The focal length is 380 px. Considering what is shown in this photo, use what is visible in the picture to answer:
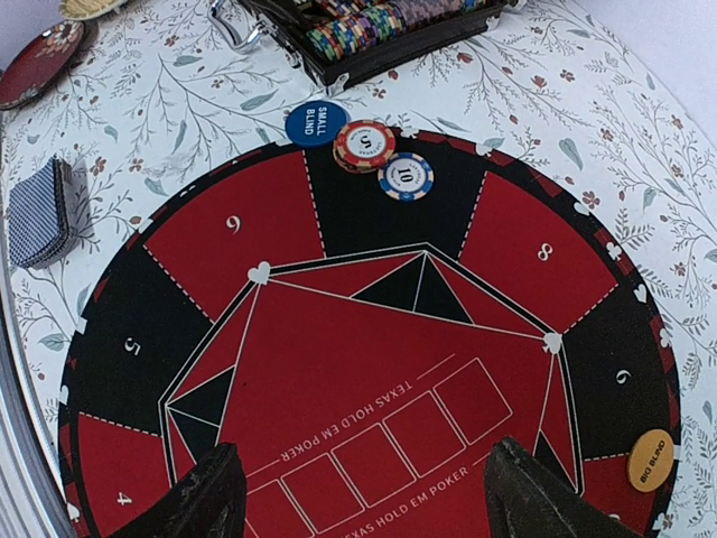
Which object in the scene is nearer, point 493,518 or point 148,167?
point 493,518

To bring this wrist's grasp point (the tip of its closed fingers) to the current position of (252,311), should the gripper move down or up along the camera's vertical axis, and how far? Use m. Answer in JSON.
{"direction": "up", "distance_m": 0.023}

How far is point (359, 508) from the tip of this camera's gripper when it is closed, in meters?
0.149

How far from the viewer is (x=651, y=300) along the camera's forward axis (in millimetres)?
240

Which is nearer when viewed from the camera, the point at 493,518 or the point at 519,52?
the point at 493,518

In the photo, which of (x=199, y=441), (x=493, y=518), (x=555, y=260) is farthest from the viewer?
(x=555, y=260)

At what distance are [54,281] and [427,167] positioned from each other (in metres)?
0.319

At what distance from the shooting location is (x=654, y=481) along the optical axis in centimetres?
19.5

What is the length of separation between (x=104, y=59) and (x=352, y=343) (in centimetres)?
41.9

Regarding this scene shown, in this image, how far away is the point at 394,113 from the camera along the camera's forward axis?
0.291 metres

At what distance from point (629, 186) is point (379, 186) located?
0.727 feet

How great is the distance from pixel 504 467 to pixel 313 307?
6.92 inches

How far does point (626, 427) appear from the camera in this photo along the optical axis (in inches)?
8.39

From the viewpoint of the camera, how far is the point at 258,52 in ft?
1.040

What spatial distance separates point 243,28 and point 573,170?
343 mm

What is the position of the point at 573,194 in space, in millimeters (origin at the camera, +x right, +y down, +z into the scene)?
(170, -57, 269)

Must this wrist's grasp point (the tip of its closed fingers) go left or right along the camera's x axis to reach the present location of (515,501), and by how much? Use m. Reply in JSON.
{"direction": "right", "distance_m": 0.036}

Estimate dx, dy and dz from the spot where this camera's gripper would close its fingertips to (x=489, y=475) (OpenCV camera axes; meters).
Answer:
(0.036, 0.008, 0.002)

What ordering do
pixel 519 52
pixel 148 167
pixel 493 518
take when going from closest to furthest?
pixel 493 518
pixel 148 167
pixel 519 52

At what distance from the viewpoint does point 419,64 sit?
308mm

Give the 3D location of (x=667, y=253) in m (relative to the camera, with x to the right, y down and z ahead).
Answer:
(0.263, -0.011, 0.253)

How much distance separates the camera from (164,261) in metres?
0.254

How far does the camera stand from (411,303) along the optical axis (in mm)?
243

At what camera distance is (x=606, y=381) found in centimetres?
22.4

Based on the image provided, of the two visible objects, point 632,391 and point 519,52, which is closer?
point 632,391

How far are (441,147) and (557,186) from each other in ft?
0.318

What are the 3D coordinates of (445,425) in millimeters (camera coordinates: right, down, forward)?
(53, 99, 220)
